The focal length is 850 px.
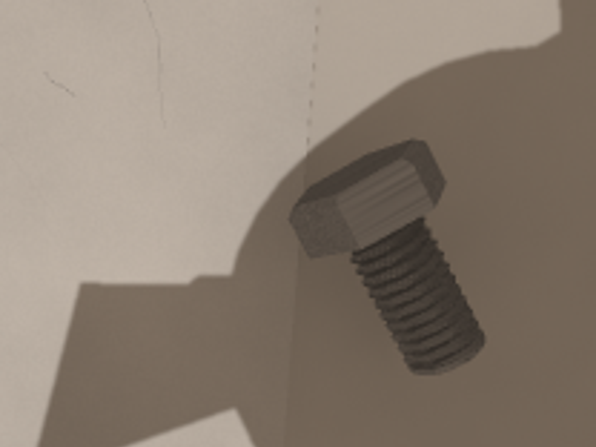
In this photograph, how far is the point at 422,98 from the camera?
182mm

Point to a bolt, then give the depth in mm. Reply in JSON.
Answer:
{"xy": [402, 256], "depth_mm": 164}

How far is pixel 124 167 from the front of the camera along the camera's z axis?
0.559 feet

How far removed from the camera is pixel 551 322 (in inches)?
7.60

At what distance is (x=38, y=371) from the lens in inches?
6.75

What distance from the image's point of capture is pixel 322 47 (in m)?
0.177

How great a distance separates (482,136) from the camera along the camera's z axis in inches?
7.30
